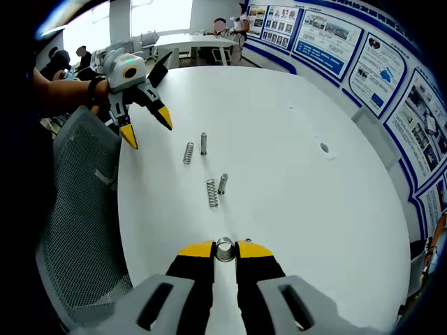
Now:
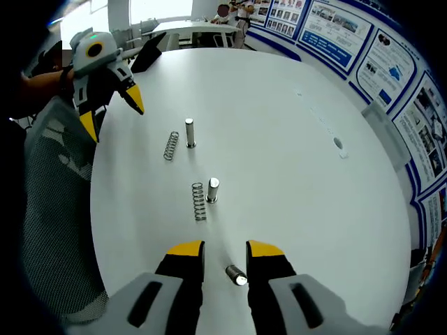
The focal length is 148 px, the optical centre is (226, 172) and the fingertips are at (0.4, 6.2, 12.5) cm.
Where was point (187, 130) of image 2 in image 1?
[202, 141]
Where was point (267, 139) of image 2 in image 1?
[263, 147]
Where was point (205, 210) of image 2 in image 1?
[217, 202]
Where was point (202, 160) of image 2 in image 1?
[213, 165]
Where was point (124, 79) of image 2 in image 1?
[155, 100]
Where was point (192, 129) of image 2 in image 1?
[205, 140]
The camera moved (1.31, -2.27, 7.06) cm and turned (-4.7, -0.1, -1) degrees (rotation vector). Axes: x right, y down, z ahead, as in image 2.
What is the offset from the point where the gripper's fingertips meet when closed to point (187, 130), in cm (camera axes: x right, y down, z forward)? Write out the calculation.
In image 1: (202, 141)
Lens distortion: too large to triangulate
Depth ≈ 20.7 cm
Right of the camera ≈ -5.7 cm
Down from the camera ≈ -6.3 cm
From the fingertips = (right, down, depth) - fingertips = (-5.7, -6.3, 20.7) - (0.4, 6.2, 12.5) = (-6.1, -12.5, 8.2) cm
Would the fingertips close on that exact spot? no
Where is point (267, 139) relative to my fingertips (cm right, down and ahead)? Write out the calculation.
In image 1: (263, 147)
Lens distortion: small
Without the rotation = (263, 147) rotated by (4.7, 0.1, 1) degrees = (264, 135)
Parallax in y = 135 - 139 = -4 px, too small to triangulate
Depth ≈ 28.0 cm
Right of the camera ≈ 8.1 cm
Down from the camera ≈ -6.6 cm
From the fingertips = (right, down, depth) - fingertips = (8.1, -6.6, 28.0) - (0.4, 6.2, 12.5) = (7.7, -12.8, 15.5) cm
Would the fingertips close on that exact spot? no
